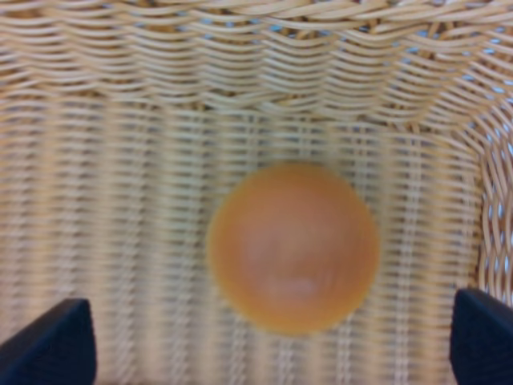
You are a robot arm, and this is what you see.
Checking: how far is the red-yellow fruit from my camera right now? Answer in a sentence. Answer: The distance between the lens and the red-yellow fruit is 17.3 centimetres.
The red-yellow fruit sideways from the fingers: how far? Answer in a sentence. Answer: I need to move sideways to line up with the red-yellow fruit, and the move is 0.9 centimetres right.
